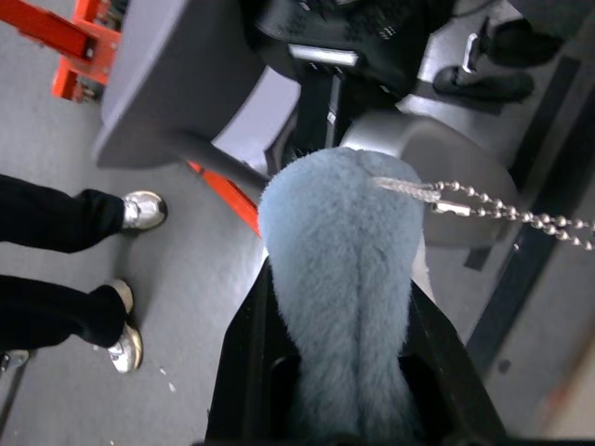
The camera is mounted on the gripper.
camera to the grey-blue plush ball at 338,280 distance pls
The grey-blue plush ball at 338,280 sits about 6.5 cm away.

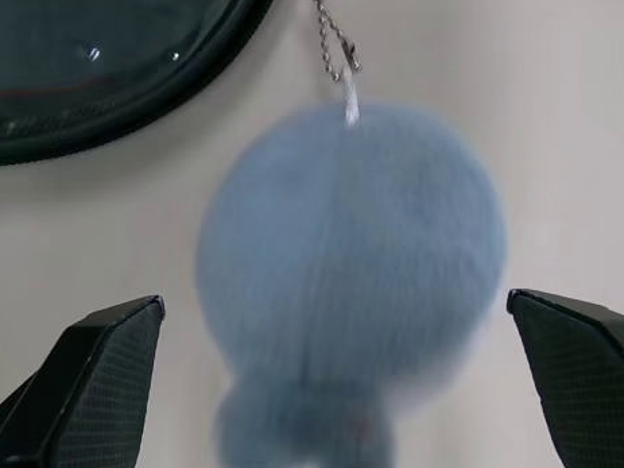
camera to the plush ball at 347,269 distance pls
The plush ball at 347,269 sits about 11.1 cm away.

